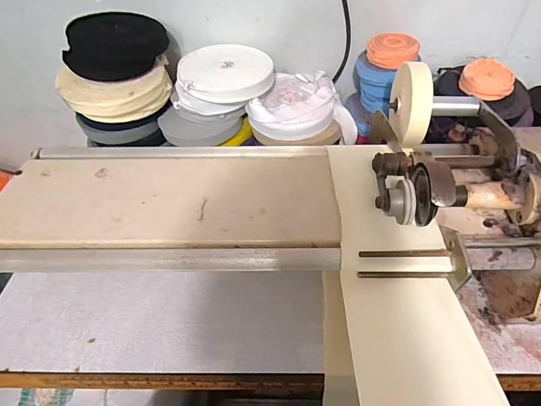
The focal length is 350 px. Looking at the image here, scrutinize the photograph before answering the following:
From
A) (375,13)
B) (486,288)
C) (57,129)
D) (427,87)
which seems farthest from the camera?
(57,129)

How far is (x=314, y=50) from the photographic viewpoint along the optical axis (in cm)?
57.4

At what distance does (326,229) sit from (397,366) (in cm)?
15.1

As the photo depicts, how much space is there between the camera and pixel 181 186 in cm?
41.9

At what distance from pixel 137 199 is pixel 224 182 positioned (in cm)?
9.7

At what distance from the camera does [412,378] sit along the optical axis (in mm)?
253

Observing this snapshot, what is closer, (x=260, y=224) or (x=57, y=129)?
(x=260, y=224)

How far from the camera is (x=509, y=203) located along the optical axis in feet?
1.061

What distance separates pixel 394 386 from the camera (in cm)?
25.2

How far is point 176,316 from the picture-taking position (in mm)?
433

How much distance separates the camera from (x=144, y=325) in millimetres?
429

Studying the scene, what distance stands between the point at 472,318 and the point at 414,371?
0.192m

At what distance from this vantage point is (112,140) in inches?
22.33

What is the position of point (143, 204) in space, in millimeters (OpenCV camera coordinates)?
(-141, 1, 403)

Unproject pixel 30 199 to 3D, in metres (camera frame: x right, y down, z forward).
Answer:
(-0.268, -0.004, 0.417)

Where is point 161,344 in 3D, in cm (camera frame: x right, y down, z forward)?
(-12.4, 16.3, 41.3)

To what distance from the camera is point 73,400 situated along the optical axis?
782mm

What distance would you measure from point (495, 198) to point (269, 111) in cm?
32.8

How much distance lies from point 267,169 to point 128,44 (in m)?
0.295

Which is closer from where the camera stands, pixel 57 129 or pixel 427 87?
pixel 427 87

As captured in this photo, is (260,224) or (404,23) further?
(404,23)

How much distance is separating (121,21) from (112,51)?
1.76 inches

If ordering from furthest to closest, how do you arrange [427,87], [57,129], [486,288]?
[57,129] > [486,288] > [427,87]
